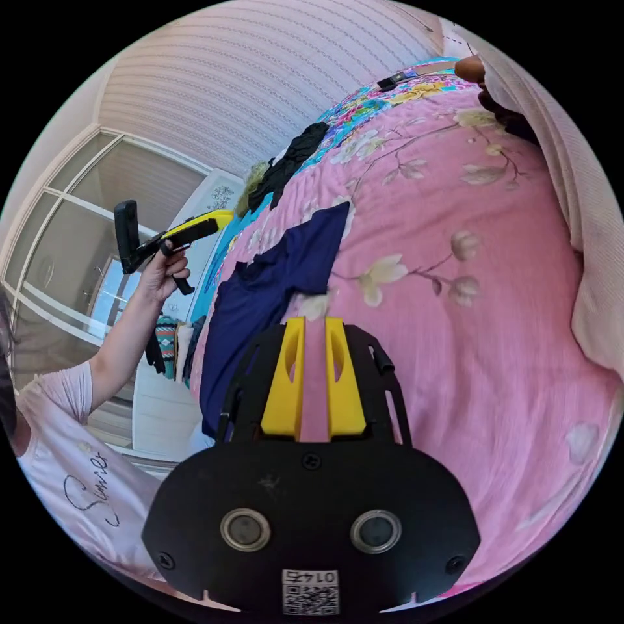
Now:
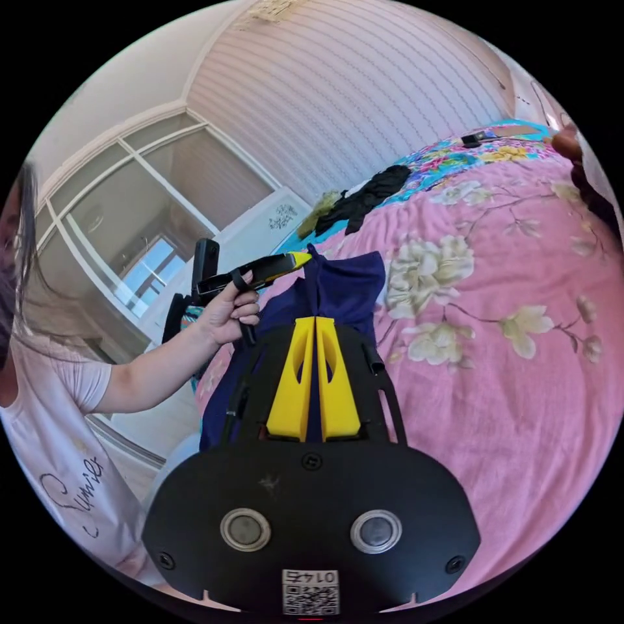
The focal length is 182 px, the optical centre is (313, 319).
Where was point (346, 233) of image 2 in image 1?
[271, 208]
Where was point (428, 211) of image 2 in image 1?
[326, 174]
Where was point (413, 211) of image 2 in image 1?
[317, 176]
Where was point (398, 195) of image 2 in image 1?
[312, 158]
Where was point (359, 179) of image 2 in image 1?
[286, 142]
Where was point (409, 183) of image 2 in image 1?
[324, 141]
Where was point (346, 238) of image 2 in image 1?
[270, 213]
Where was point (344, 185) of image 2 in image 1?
[272, 152]
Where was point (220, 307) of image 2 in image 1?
moved
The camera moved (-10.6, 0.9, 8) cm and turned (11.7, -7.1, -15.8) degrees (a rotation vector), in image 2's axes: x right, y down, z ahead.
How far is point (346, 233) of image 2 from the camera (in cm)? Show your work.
In image 1: (271, 208)
Lens distortion: too large to triangulate
Depth by eye ≈ 65.5 cm
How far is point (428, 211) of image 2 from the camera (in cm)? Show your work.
In image 1: (326, 174)
Lens distortion: too large to triangulate
Depth by eye ≈ 33.9 cm
